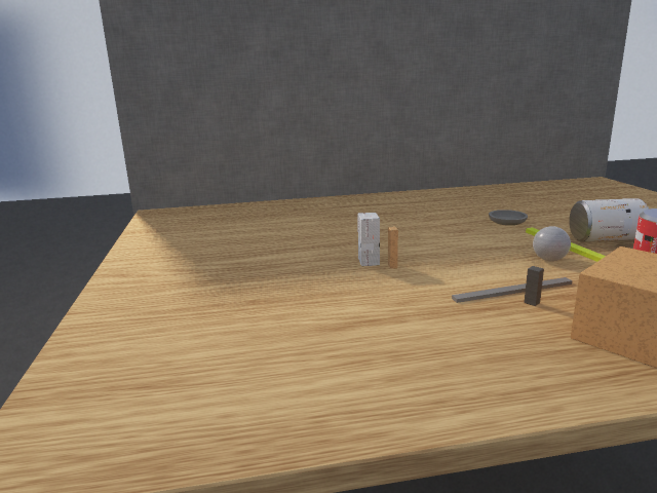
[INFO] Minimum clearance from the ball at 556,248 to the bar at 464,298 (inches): 2.4
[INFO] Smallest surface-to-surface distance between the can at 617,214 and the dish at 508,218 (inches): 3.5
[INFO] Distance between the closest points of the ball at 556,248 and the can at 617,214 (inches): 3.0
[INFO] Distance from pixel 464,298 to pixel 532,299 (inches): 3.4
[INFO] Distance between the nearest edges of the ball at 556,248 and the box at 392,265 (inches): 8.9
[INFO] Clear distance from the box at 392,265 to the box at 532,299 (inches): 8.2
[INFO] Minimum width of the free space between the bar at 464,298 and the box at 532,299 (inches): 1.0
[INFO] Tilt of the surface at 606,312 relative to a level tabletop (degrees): 90
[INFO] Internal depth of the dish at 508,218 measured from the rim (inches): 0.5
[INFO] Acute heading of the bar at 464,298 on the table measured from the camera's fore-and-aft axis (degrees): 75
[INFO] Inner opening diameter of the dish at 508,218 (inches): 2.6
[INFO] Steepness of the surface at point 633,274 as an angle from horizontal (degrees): 0
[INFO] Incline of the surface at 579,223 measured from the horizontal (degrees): 90
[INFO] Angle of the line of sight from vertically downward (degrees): 71
